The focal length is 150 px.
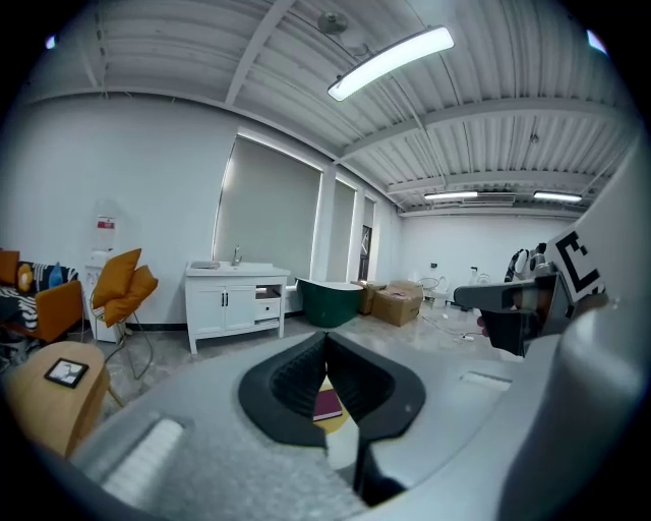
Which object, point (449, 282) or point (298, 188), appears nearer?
point (298, 188)

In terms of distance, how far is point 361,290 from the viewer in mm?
2399

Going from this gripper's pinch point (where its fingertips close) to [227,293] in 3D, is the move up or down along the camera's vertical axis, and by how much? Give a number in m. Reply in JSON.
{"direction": "down", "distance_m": 0.221}

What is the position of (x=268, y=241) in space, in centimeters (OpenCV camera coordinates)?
(-75.8, -27.1, 198.1)

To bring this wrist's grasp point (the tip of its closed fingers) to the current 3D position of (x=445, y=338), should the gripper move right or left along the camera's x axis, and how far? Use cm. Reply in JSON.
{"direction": "right", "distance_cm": 165.1}

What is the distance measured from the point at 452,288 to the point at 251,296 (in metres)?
4.457

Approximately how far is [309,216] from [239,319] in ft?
5.793

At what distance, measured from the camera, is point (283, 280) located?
1543 mm

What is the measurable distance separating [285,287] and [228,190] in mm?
1337

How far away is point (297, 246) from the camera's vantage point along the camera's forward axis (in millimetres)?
2300

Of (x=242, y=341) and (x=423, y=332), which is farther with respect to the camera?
(x=423, y=332)

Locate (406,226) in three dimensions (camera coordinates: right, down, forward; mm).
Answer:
(2474, -1076, 4272)

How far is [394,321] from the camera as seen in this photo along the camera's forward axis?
214.8cm

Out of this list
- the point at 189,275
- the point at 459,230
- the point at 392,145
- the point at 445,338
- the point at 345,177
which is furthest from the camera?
the point at 459,230

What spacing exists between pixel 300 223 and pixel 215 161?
4.597 feet

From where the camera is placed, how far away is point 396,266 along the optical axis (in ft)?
13.960

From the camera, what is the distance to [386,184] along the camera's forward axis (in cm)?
319.5

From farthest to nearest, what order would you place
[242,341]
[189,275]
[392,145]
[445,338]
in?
[392,145] > [445,338] > [242,341] > [189,275]

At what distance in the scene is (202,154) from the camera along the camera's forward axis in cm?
122.1

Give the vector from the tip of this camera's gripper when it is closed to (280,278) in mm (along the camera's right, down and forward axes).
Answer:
(-457, 114, 1407)

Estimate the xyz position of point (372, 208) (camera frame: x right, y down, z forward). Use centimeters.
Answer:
(119.2, -133.3, 359.3)

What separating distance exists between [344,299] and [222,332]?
1.414 meters

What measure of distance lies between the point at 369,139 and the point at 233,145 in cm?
183.2

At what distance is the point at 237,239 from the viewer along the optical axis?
1.712 meters

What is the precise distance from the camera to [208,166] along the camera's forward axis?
1.293 meters

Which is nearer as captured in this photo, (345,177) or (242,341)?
(242,341)

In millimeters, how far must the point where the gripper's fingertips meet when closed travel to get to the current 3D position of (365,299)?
2502
